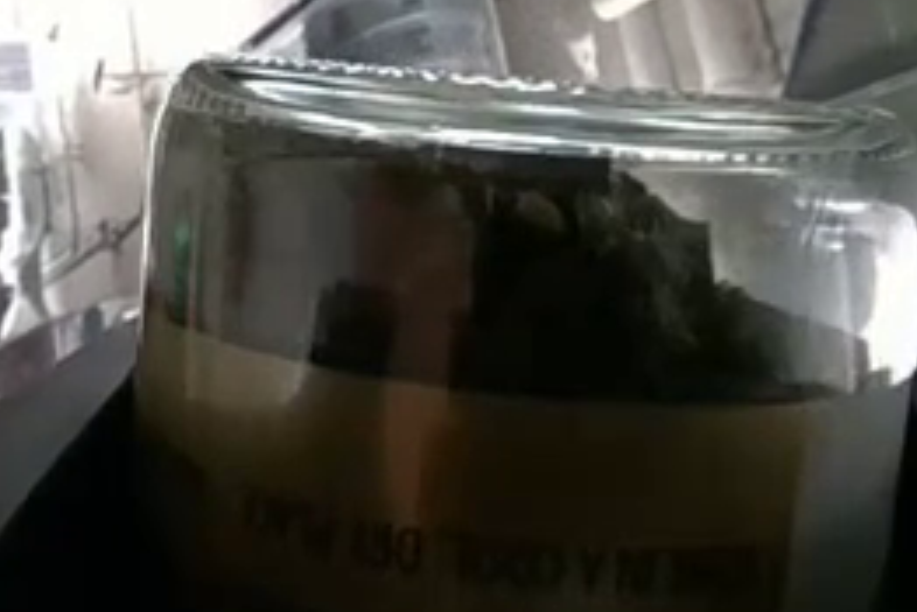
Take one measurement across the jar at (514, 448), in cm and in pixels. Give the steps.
True size ~ 5.3 cm
Edges: (138, 428), (896, 470)
Size in the image = sqrt((896 - 138)**2 + (470 - 428)**2) = 759 px
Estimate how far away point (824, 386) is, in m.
0.074
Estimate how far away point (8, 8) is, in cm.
469.8
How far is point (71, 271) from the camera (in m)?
4.616
